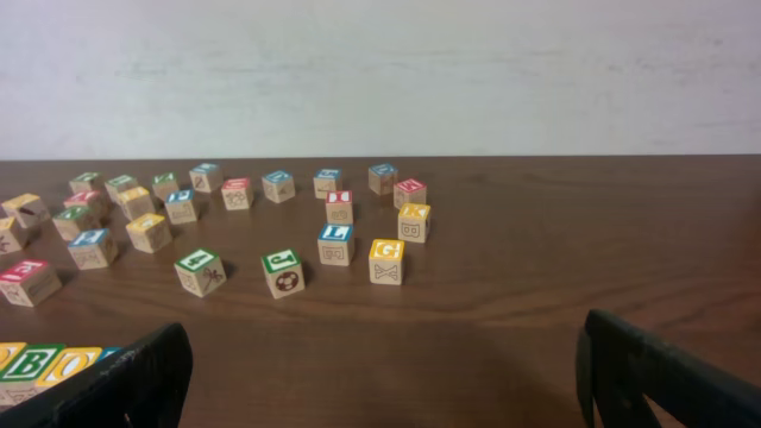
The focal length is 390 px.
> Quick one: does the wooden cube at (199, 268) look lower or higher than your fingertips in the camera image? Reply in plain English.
In the camera image, the wooden cube at (199, 268) appears higher than the fingertips.
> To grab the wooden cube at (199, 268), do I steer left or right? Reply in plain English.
The wooden cube at (199, 268) lies to the gripper's left.
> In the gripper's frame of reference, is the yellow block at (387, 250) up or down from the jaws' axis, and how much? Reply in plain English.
The gripper's vertical error to the yellow block at (387, 250), expressed in its own frame, is 108 mm down.
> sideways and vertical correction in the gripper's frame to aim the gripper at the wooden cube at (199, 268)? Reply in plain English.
The alignment correction needed for the wooden cube at (199, 268) in the gripper's own frame is 161 mm left and 118 mm down.
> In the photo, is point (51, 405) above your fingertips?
No.
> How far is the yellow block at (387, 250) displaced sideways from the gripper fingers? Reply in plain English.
Measured sideways from the fingers, the position of the yellow block at (387, 250) is 8 mm right.
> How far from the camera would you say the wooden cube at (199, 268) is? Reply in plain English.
In this image, the depth of the wooden cube at (199, 268) is roughly 345 mm.
